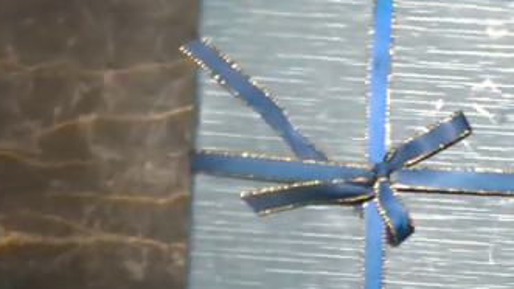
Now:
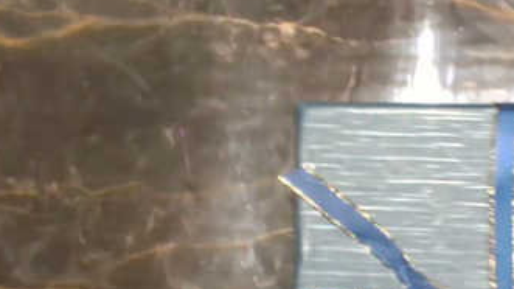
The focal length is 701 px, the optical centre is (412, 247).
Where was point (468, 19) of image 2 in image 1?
out of view
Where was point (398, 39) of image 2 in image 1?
out of view
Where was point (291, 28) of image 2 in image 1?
out of view
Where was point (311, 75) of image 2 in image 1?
out of view
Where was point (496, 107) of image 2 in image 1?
out of view
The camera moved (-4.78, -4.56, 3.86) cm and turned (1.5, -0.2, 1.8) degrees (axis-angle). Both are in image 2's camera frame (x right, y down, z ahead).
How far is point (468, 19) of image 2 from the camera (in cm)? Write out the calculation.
Match in image 1: out of view, so can't triangulate
Depth: about 28.8 cm
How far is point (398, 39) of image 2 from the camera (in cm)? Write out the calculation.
Match in image 1: out of view, so can't triangulate
Depth: about 28.8 cm
